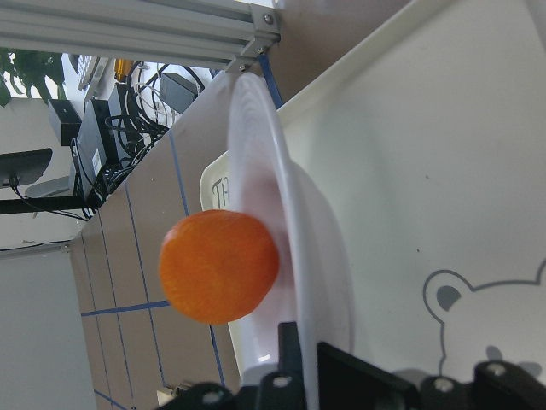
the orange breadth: 6.5 cm.
